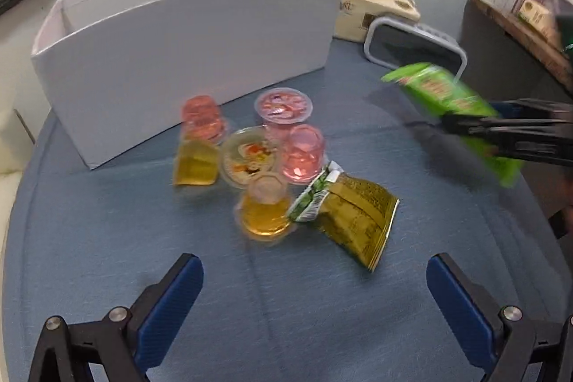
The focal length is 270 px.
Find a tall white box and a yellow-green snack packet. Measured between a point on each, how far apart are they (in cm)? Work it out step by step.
Tall white box: pixel (189, 61), depth ≈ 18.6 cm
Yellow-green snack packet: pixel (352, 216), depth ≈ 17.8 cm
Difference in the image plane ≈ 17.3 cm
Depth difference = 18.6 − 17.8 = 0.8 cm
Total distance = √(difference in the image plane² + depth difference²) = √(17.3² + 0.8²) = 17.3 cm
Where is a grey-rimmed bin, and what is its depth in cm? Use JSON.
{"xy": [415, 48], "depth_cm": 31.2}
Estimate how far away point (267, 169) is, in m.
0.20
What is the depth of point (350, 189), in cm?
18.9
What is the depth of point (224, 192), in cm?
19.4
